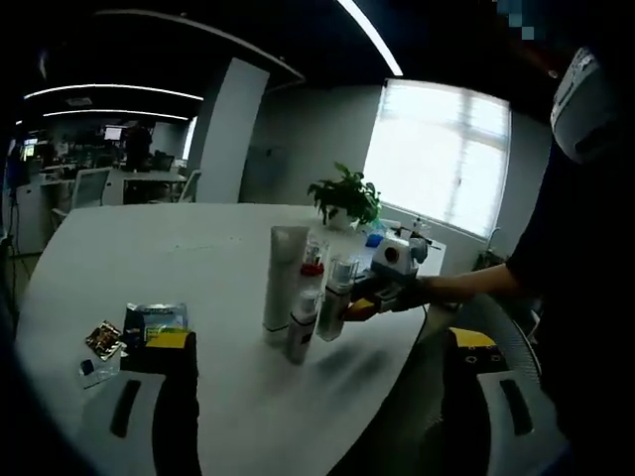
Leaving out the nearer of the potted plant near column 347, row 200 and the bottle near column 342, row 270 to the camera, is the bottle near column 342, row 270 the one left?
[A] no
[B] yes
A
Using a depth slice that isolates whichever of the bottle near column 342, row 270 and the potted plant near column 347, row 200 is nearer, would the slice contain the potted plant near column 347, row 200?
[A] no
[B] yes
A
